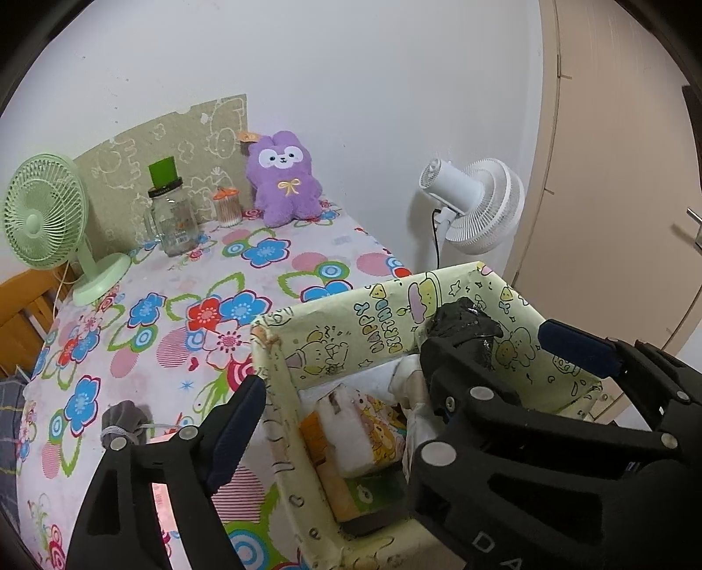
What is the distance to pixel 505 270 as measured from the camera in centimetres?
118.2

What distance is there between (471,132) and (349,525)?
3.240ft

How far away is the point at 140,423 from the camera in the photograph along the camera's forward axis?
0.598 feet

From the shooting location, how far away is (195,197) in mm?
510

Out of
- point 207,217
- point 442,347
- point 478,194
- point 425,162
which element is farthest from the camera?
point 425,162

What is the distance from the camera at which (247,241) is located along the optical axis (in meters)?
0.457

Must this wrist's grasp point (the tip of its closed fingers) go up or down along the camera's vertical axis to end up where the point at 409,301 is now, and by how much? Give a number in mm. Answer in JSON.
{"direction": "up", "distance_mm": 38}

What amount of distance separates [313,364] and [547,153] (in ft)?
3.800

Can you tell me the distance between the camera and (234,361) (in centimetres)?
26.3

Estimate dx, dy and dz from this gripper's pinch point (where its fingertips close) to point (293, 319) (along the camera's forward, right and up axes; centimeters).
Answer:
(4.3, -3.9, 2.6)

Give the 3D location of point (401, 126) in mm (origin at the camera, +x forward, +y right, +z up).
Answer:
(609, 129, 489)

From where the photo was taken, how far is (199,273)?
0.388m

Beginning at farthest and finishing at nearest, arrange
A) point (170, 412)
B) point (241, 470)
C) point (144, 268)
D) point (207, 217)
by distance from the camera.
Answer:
1. point (207, 217)
2. point (144, 268)
3. point (170, 412)
4. point (241, 470)

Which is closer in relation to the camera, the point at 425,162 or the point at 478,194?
the point at 478,194

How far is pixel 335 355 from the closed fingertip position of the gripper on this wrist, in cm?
7.8

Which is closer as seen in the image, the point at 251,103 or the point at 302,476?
the point at 302,476

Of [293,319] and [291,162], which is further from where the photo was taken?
[291,162]

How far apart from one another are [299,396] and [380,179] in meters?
0.654

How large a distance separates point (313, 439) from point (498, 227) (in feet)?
2.036

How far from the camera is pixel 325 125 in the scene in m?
0.537

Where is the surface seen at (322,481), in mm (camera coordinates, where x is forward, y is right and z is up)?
(130, -18, -99)

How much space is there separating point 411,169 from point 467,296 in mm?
622

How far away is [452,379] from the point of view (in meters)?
0.086

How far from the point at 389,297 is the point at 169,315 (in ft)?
1.010

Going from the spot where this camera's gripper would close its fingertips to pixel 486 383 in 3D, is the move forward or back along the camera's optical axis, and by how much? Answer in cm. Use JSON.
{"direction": "back", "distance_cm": 5.6}

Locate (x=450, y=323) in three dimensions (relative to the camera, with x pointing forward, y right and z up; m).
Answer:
(0.186, 0.070, -0.012)

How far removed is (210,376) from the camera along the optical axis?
247 mm
